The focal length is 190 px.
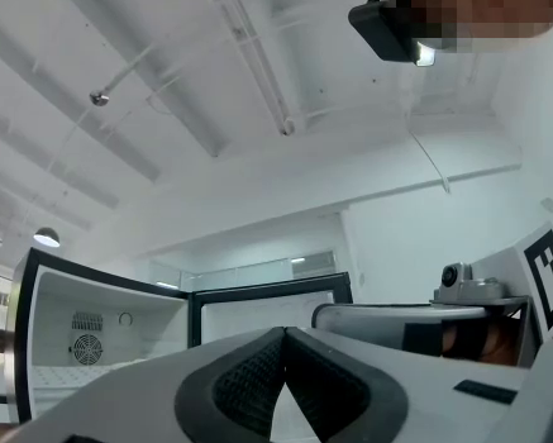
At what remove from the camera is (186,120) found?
109.38 inches

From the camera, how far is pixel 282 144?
3.07 m

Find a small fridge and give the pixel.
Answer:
(100, 325)

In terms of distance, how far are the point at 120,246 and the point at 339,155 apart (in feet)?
16.05

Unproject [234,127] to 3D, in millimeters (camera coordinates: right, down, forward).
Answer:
(-721, -1633, 3122)

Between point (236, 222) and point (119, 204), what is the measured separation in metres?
3.55

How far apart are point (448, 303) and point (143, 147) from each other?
427.0 centimetres

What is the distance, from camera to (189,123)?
2.83 m

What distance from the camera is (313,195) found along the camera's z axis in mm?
2480

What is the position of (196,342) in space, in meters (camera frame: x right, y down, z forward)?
(-0.236, 0.349, 0.474)

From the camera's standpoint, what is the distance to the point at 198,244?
3.15 meters

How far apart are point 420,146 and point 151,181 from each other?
4.93m

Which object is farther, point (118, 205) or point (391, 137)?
point (118, 205)

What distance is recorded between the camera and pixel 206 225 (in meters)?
2.96

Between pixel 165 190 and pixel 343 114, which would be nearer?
pixel 343 114

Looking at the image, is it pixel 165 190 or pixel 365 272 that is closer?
pixel 365 272

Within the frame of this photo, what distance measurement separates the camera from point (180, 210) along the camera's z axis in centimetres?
333.2

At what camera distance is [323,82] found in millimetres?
2467
